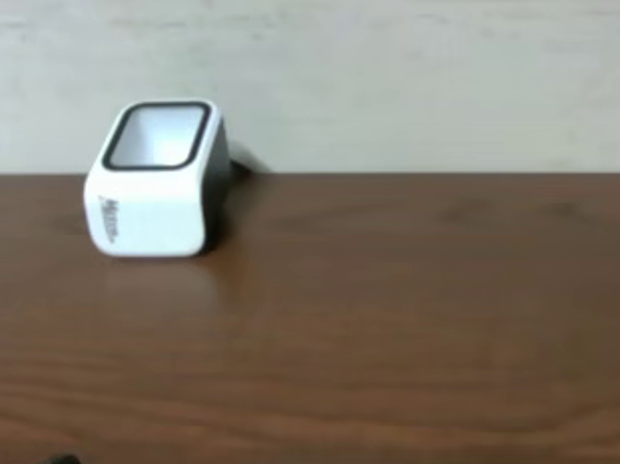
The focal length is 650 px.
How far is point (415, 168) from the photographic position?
60.9cm

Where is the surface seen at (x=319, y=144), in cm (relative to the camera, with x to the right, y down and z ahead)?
(1.1, -8.1, 61.6)

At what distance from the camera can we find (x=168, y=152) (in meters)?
0.506

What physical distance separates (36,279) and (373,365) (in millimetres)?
267

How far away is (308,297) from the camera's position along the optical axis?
43.5 cm

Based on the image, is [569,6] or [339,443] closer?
[339,443]

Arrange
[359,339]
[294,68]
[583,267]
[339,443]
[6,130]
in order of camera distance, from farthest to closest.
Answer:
[6,130] → [294,68] → [583,267] → [359,339] → [339,443]

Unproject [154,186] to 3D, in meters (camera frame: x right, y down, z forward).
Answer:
(-0.107, -0.032, 0.480)

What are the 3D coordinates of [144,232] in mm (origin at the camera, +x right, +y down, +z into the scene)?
(-118, 1, 494)

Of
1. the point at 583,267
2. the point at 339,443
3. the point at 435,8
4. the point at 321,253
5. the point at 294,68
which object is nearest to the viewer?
the point at 339,443

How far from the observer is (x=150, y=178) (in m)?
0.482

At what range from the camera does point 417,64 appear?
56.4 centimetres

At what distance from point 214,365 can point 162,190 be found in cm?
15.1

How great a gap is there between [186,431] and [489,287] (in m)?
0.213

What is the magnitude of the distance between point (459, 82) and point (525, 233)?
6.26 inches

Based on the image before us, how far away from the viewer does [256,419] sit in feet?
1.113

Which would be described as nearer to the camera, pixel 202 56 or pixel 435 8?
pixel 435 8

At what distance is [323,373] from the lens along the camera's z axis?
14.39 inches

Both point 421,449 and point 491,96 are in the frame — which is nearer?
point 421,449

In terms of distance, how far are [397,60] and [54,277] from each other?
32.5 centimetres

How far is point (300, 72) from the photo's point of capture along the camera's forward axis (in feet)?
1.928

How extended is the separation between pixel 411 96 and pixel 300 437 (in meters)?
0.353

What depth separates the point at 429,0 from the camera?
53.8 cm
